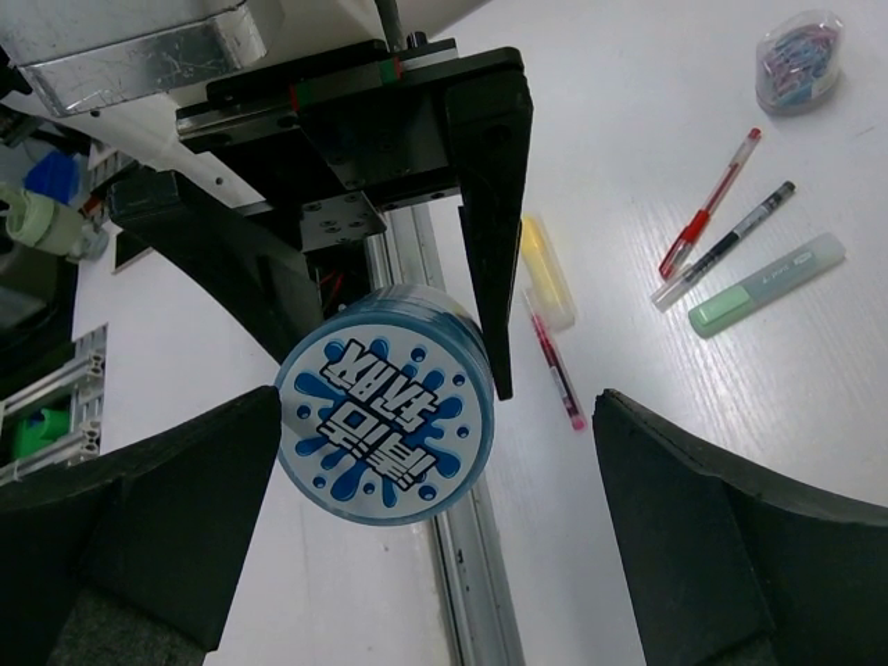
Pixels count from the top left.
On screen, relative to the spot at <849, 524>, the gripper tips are higher.
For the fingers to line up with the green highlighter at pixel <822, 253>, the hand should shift 28 centimetres to the right.
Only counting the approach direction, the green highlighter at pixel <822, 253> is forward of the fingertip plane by 22 centimetres.
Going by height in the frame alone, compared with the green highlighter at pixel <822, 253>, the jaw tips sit lower.
